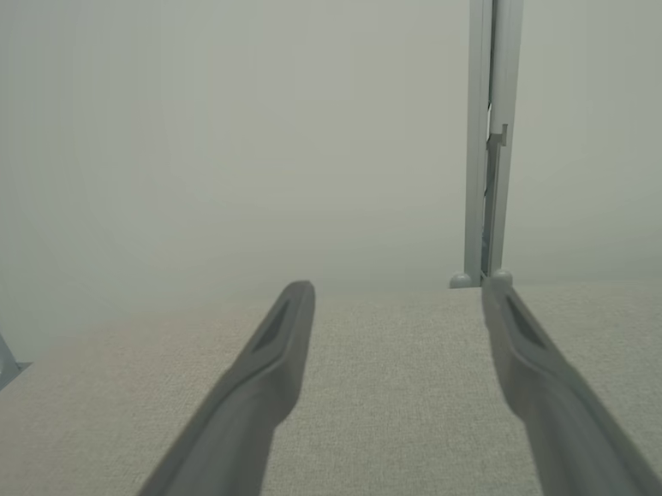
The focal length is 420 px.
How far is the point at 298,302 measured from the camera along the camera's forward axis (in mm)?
98

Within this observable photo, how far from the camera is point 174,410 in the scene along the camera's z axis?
34.2 cm

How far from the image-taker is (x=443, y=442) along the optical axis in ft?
0.870

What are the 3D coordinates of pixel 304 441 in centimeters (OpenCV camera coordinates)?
(-1.7, 12.9, 28.9)

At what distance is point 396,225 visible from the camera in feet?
2.274

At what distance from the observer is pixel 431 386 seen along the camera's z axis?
314 millimetres

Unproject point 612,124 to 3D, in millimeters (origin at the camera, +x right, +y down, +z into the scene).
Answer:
(432, -191, 581)

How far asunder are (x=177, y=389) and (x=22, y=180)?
1.848ft

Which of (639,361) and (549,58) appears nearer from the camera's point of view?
(639,361)

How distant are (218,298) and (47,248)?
0.961 ft

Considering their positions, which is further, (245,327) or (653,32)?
(653,32)

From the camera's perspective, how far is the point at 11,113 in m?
0.689

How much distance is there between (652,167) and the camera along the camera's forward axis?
0.594m

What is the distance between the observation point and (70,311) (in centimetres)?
84.3

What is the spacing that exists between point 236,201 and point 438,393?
50.0cm

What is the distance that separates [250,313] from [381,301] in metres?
0.141

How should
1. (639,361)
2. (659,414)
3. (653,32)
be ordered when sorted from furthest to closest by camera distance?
1. (653,32)
2. (639,361)
3. (659,414)

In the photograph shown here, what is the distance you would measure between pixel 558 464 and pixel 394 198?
628 millimetres

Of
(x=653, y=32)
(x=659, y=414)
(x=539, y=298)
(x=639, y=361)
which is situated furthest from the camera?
(x=653, y=32)

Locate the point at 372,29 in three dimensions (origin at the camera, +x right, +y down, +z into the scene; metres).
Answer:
(0.057, -0.306, 0.576)

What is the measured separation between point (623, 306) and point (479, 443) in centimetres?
22.8

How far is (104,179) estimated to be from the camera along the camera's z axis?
72.0cm

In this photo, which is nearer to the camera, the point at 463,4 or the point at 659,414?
the point at 659,414
